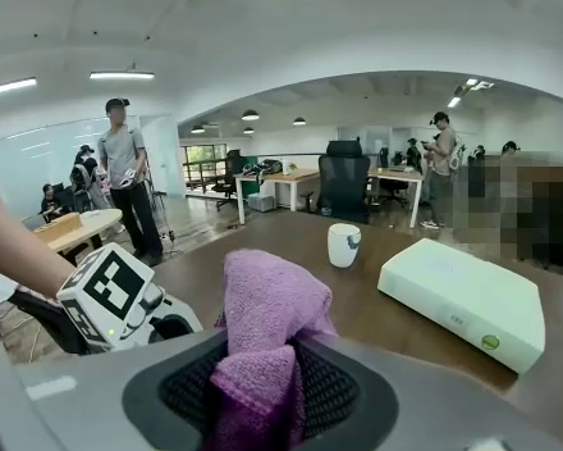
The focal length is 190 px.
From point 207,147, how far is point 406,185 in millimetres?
5160

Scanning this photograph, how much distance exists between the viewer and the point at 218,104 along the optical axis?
3719mm

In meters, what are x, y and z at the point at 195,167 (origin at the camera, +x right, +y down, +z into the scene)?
(-2.472, -1.710, 5.166)

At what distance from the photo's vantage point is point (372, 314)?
326 mm

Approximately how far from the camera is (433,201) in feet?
8.672

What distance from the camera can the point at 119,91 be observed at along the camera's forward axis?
3203mm

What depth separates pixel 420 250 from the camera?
1.371 ft

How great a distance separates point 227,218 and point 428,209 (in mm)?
3799

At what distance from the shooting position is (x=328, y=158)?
1978mm

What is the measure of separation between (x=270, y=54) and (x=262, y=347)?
401.4 cm

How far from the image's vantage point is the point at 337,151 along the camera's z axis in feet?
6.311

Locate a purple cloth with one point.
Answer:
(266, 311)

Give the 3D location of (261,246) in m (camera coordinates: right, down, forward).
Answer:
(-0.063, 0.067, 0.606)

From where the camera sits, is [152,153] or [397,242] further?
[152,153]

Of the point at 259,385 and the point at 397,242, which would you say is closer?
the point at 259,385

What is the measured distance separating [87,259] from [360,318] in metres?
0.411

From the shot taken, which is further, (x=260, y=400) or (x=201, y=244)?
(x=201, y=244)

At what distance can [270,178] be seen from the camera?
7.684 feet
